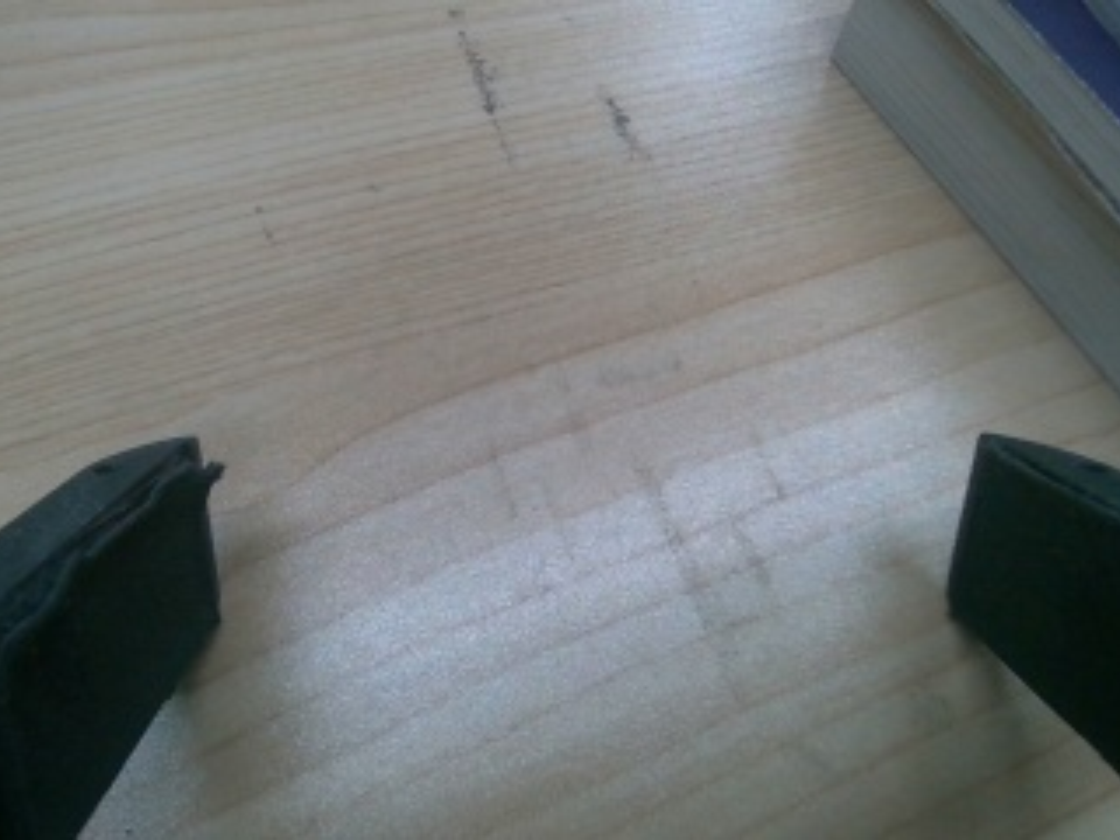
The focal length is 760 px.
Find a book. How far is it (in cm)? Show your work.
Position in the image: (1079, 250)
Edge pixels: (1027, 280), (1114, 204)
Apparent size = √((1114 - 1027)² + (280 - 204)²) = 116 px
Real size ≈ 1.7 cm
Distance from the camera = focal length × real size / apparent size = 760 × 1.7 / 116 = 11.1 cm
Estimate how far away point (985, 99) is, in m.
0.113
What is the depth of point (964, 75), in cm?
11.5
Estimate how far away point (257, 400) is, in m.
0.111
